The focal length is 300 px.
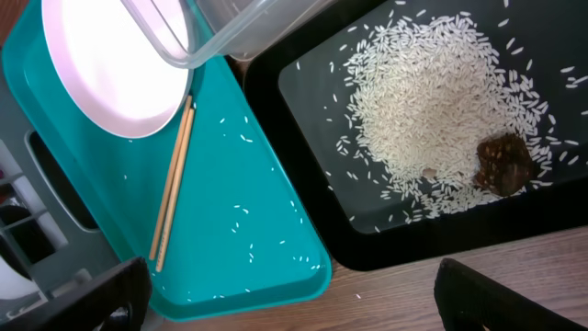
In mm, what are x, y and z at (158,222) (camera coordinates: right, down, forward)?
(-165, 73, 369)

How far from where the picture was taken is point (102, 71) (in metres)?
0.321

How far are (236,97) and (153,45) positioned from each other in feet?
0.361

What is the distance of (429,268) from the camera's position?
10.31 inches

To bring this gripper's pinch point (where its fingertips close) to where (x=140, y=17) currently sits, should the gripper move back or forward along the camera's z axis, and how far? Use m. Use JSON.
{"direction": "forward", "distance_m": 0.070}

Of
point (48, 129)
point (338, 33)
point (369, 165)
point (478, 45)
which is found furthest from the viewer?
point (48, 129)

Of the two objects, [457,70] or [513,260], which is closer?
[457,70]

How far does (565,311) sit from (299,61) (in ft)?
0.937

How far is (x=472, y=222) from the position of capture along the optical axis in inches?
9.01

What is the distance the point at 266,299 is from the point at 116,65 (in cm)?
30.1

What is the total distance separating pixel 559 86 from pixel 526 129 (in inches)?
1.17

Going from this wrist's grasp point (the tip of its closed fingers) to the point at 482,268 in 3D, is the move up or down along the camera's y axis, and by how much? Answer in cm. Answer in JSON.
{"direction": "down", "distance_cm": 5.1}

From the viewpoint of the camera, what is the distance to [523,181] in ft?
0.621

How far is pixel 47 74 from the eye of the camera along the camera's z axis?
14.35 inches

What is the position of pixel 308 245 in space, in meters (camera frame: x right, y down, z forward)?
(0.017, 0.080, 0.297)

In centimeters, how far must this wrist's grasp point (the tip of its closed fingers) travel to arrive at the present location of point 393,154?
16.9

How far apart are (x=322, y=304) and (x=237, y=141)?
19.7 cm

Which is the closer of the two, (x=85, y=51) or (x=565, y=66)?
(x=565, y=66)

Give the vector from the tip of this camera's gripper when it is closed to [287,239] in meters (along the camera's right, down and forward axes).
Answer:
(-0.004, 0.042, 0.210)

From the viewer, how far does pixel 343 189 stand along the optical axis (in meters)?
0.264

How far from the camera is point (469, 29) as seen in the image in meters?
0.191

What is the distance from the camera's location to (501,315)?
0.066 meters

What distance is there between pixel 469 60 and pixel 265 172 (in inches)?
7.34

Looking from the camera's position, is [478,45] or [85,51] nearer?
[478,45]

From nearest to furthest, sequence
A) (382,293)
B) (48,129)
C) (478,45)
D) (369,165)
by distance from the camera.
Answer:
(478,45)
(369,165)
(382,293)
(48,129)

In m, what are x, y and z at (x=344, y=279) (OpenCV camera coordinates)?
(0.053, 0.115, 0.299)

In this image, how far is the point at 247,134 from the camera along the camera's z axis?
0.926 feet
